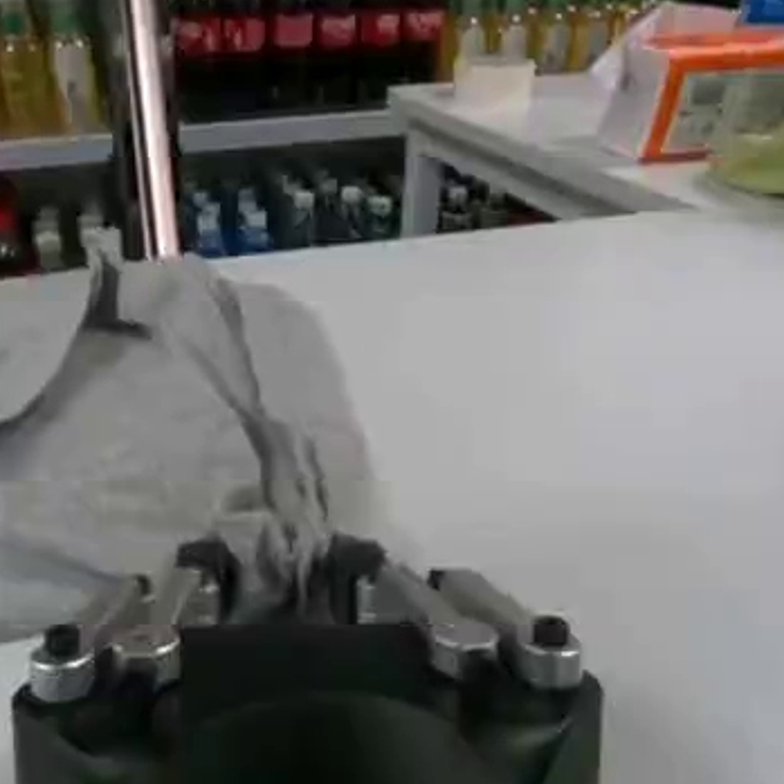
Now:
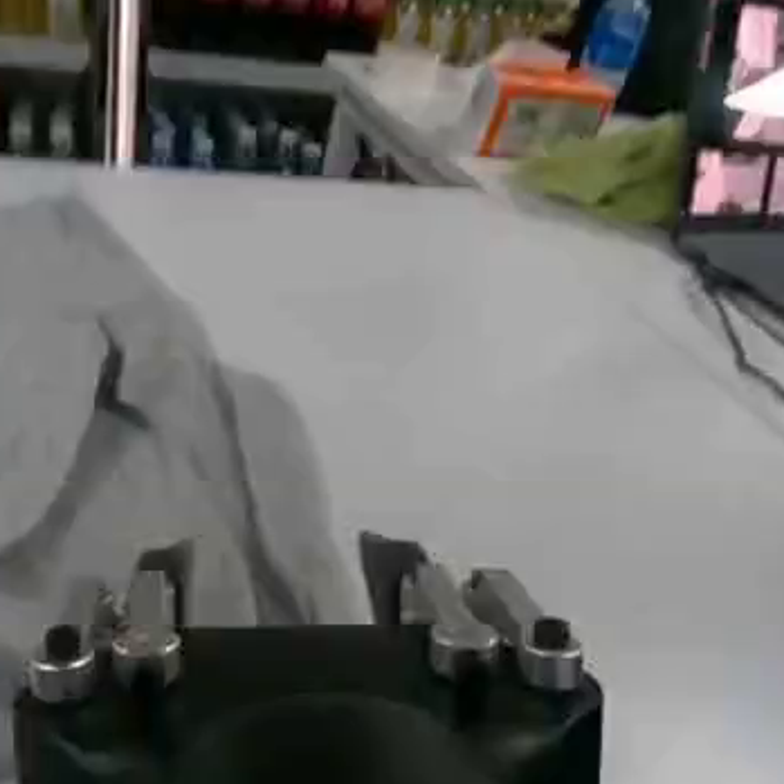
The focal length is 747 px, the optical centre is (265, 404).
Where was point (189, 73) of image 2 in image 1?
[228, 141]
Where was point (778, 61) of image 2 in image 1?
out of view
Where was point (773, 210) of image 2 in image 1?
out of view
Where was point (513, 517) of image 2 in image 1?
out of view
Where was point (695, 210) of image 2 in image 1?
out of view
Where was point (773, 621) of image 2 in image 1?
out of view
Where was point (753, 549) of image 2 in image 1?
out of view
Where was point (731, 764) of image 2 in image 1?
out of view
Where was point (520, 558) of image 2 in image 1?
out of view
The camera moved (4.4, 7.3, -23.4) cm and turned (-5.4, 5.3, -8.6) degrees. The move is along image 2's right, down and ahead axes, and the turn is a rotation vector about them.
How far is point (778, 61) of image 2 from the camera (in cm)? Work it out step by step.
Same point in image 1: out of view, so can't triangulate
Depth: about 71.2 cm
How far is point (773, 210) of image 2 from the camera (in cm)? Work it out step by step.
Same point in image 1: out of view, so can't triangulate
Depth: about 75.0 cm
